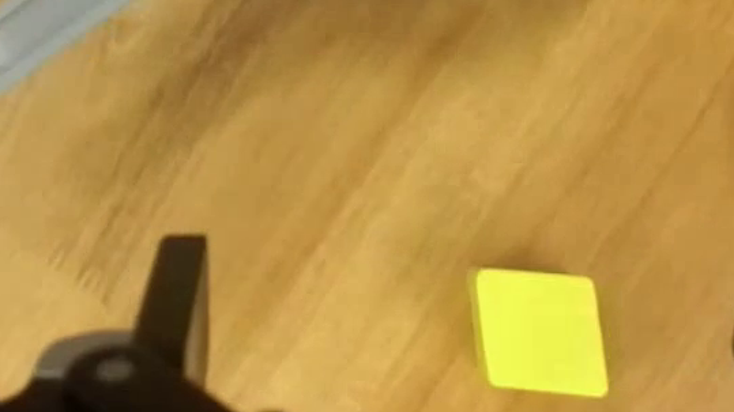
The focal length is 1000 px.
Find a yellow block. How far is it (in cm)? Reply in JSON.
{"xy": [538, 331], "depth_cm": 24.1}
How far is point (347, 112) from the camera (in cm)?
28.7
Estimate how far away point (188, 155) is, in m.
0.29
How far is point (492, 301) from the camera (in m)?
0.24
